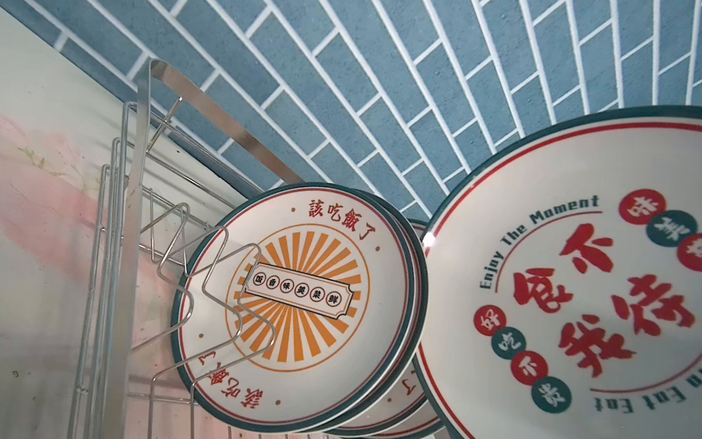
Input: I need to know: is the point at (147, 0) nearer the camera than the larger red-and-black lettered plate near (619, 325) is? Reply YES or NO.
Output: NO
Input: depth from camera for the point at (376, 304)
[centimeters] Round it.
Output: 23 centimeters
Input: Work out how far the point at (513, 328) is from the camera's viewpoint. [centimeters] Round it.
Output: 22 centimeters
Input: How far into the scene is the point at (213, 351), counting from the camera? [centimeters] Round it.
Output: 23 centimeters
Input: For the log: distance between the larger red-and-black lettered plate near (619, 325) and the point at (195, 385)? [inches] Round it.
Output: 10 inches
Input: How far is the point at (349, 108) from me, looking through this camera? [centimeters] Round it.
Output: 48 centimeters
